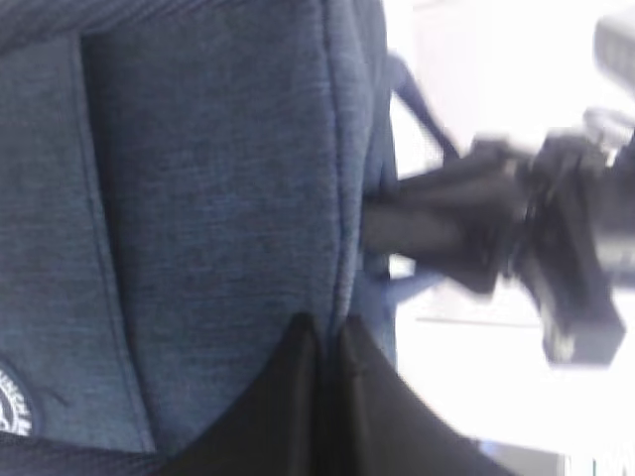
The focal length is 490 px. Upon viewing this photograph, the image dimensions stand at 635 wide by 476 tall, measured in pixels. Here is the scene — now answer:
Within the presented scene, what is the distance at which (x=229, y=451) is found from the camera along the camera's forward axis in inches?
2.58

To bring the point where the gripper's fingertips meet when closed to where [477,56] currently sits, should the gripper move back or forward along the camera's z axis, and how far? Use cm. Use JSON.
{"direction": "forward", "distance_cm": 67.8}

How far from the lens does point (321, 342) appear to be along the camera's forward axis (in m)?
0.104

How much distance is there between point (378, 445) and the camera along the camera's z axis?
2.66 inches

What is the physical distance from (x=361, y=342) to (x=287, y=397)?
0.024m

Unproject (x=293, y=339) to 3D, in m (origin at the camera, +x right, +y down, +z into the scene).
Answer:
(-0.005, 0.025, 0.104)

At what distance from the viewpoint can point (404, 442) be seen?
2.71 inches

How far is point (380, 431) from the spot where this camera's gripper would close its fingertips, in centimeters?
4.9

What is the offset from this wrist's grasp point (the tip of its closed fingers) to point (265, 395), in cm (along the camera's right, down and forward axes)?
(-1.1, -0.6, -3.8)

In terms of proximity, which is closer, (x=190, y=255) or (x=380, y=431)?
(x=380, y=431)

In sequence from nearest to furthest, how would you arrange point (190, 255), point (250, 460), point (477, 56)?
point (250, 460)
point (190, 255)
point (477, 56)

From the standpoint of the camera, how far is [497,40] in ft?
2.556

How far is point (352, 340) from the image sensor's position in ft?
0.328

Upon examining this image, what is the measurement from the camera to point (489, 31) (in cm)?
77.9

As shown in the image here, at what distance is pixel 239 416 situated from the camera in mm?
75

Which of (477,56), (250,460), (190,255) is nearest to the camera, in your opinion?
(250,460)

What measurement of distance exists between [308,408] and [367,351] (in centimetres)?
2.1

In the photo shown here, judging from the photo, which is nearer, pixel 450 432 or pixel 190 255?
pixel 450 432

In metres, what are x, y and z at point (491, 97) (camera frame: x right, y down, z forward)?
(0.287, -0.205, 0.811)

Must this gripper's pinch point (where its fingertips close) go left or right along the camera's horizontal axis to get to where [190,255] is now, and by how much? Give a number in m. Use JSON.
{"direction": "left", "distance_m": 0.036}

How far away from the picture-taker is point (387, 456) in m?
0.065

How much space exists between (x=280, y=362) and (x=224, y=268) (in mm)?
39

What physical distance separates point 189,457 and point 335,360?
0.040m

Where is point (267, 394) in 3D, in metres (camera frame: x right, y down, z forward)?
(-0.008, 0.029, 0.082)

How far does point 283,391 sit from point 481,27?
81.9 cm

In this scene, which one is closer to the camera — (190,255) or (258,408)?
(258,408)

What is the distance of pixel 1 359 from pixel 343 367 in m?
0.111
